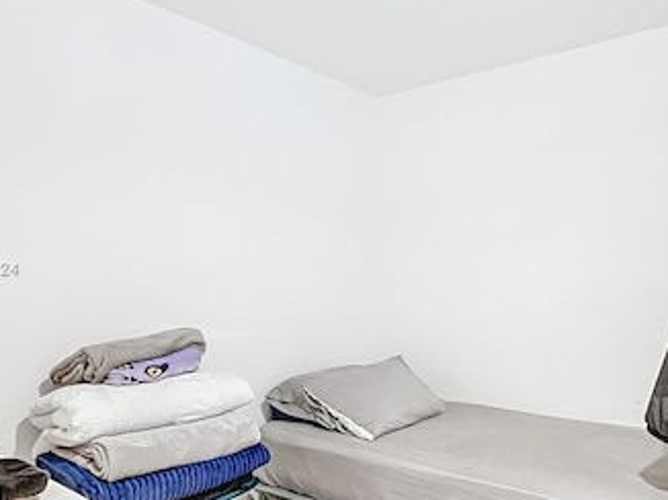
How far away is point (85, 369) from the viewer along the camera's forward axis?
6.39ft

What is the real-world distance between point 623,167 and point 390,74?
4.37 feet

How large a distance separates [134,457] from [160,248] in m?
0.93

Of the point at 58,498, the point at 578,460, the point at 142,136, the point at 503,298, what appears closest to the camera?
the point at 58,498

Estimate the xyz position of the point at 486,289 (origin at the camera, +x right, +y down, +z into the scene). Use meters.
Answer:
(0.84, 0.22, 2.92)

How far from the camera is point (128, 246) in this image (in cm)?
233

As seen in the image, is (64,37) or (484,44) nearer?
(64,37)

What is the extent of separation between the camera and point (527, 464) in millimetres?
1924

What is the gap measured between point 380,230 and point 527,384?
1266 mm

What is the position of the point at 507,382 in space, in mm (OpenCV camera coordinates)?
(923, 698, 2814)

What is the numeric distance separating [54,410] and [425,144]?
225 centimetres

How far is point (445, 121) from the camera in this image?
3130 millimetres

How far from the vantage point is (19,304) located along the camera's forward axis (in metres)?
2.06

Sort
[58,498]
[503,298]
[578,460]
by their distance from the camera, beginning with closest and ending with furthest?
[58,498], [578,460], [503,298]

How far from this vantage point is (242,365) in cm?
265

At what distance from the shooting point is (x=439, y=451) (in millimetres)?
2110

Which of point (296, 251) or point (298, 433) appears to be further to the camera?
point (296, 251)

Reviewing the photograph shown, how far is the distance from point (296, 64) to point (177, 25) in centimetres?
65

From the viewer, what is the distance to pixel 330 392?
2501 millimetres

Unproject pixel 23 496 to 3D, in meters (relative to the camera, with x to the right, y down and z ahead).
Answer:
(-0.56, 0.46, 1.12)

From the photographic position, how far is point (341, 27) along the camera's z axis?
2545 millimetres

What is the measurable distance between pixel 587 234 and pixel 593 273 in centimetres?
19

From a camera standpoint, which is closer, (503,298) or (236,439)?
(236,439)
